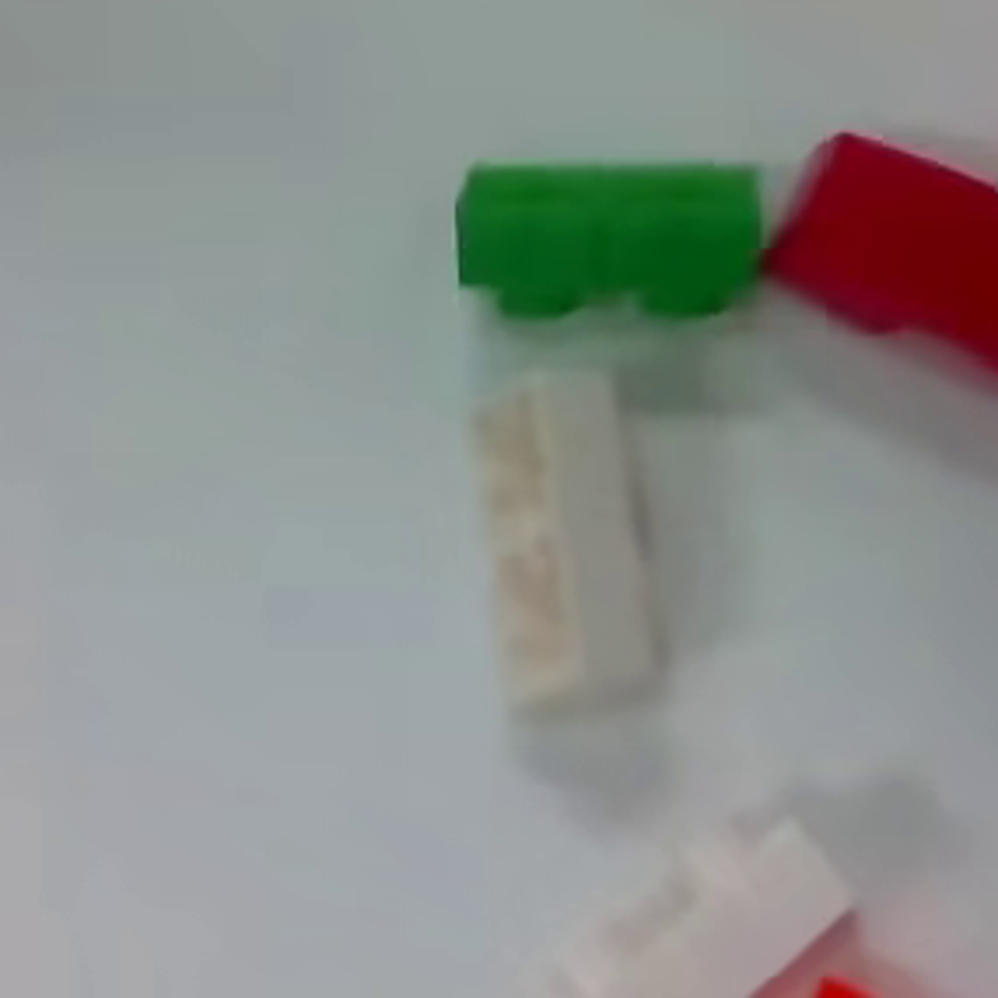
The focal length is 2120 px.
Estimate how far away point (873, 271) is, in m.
0.216
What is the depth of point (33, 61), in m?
0.242
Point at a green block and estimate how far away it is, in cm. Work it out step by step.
Position in the image: (555, 236)
Endpoints: (456, 241), (761, 241)
Span in the image = 761 - 456 = 305 px
True span ~ 3.1 cm
Distance from the camera = focal length * true span / span in the image = 2120 * 3.1 / 305 = 21.5 cm
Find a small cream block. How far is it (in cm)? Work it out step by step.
Position in the image: (572, 586)
Endpoints: (545, 372), (584, 702)
Span in the image = sqrt((584 - 545)**2 + (702 - 372)**2) = 332 px
True span ~ 3.3 cm
Distance from the camera = focal length * true span / span in the image = 2120 * 3.3 / 332 = 21.1 cm
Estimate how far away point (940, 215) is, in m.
0.217
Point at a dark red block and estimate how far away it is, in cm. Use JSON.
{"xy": [891, 243], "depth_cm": 21.7}
